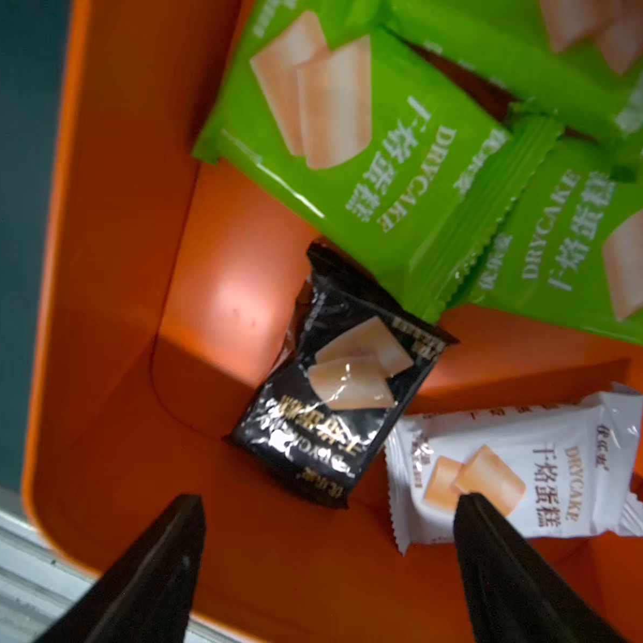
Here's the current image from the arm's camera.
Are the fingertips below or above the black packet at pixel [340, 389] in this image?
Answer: The fingertips appear below the black packet at pixel [340, 389] in the image.
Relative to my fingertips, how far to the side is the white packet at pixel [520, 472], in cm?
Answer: Estimate: 6.8cm to the right.
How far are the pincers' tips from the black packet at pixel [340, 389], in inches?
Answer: Close to 1.4in.
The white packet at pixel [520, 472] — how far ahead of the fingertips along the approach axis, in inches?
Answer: That'd be 0.9in.
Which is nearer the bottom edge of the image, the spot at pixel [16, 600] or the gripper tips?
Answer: The spot at pixel [16, 600] is closer to the bottom edge than the gripper tips.
